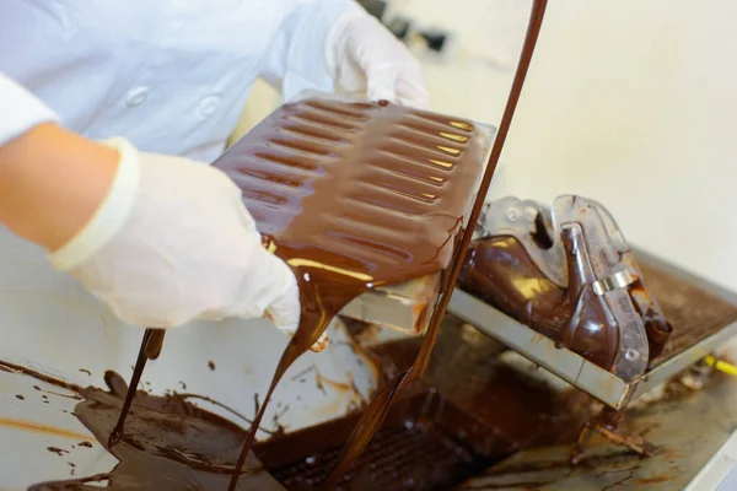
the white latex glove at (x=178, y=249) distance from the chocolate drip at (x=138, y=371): 22.7cm
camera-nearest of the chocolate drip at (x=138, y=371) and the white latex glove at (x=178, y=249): The white latex glove
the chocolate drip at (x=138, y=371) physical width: 0.8cm
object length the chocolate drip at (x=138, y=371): 11.2cm
